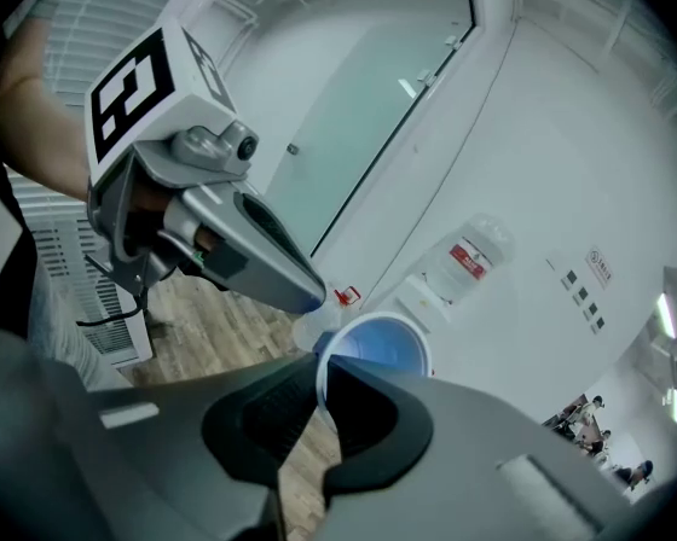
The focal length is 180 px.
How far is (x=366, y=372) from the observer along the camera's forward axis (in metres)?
0.084

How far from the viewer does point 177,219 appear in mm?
69

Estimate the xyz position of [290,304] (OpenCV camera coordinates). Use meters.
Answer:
(-0.030, 0.022, 0.112)

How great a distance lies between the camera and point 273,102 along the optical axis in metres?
0.964

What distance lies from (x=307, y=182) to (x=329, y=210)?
0.306 meters

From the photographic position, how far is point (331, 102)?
1.011 metres

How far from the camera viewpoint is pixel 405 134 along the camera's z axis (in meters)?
0.784

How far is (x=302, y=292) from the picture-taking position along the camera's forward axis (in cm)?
10.8

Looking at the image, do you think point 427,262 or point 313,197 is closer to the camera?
point 427,262

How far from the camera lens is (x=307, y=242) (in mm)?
1173

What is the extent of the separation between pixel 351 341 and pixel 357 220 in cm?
100.6

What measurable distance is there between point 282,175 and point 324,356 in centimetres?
153.9

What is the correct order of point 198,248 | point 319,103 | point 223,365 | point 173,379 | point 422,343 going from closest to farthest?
point 198,248 < point 422,343 < point 173,379 < point 223,365 < point 319,103

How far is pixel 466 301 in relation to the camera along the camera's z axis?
931mm

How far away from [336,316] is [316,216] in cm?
63.0

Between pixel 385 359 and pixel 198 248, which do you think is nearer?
pixel 198 248

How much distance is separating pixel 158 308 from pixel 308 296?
120.5 cm

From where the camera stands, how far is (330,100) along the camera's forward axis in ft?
3.325

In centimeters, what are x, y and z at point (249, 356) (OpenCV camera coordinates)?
(-51.2, 51.2, 93.5)

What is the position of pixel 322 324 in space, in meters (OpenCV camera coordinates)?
(-0.093, 0.318, 1.046)

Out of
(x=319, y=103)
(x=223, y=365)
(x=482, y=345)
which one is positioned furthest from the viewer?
(x=319, y=103)

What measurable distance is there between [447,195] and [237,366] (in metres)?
1.510
